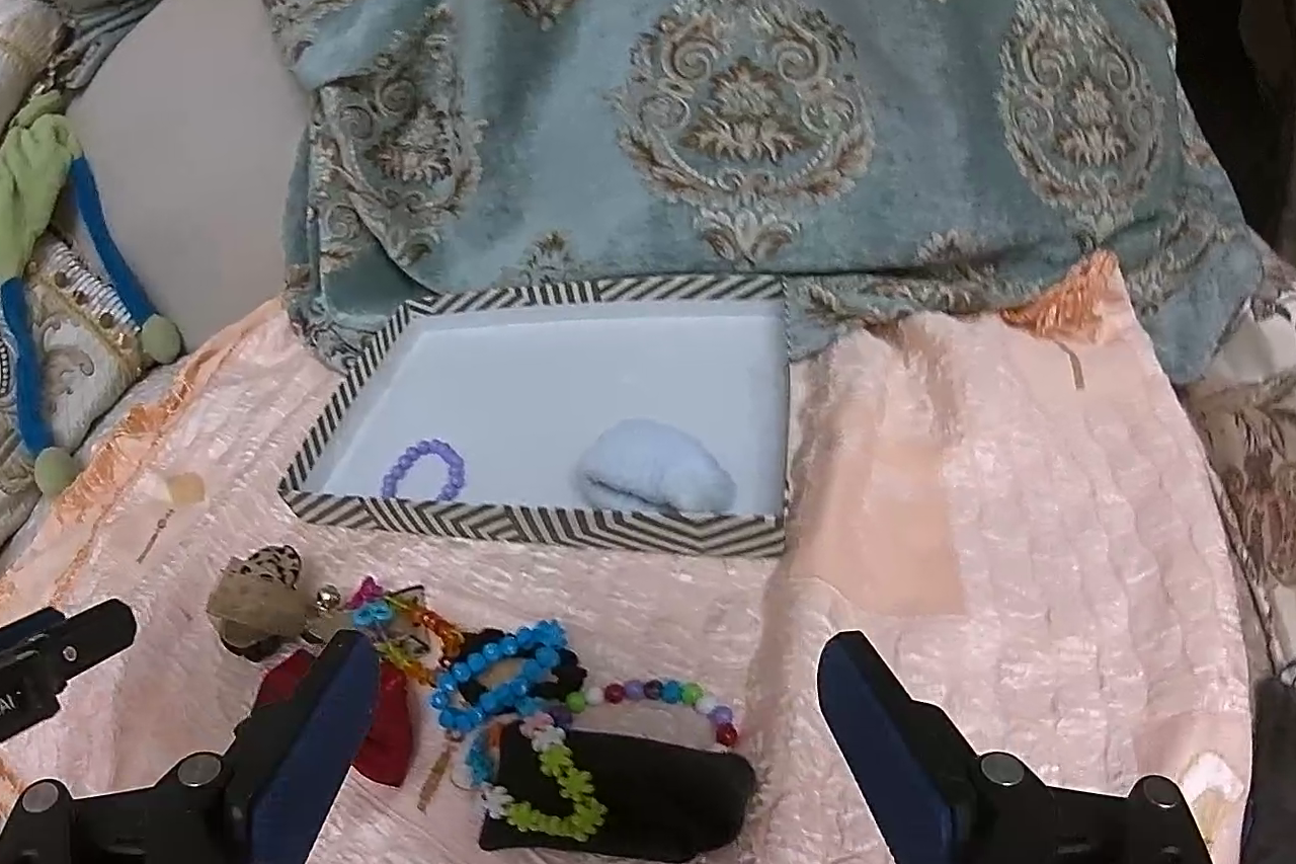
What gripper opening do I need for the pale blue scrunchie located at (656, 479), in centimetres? 5.1cm
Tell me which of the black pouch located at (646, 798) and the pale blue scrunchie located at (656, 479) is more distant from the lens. the pale blue scrunchie
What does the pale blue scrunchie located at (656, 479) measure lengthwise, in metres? 0.084m
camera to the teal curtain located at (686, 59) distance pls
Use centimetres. 41.4cm
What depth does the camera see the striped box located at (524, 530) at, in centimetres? 34.8cm
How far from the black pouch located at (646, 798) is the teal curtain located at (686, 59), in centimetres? 49.6cm
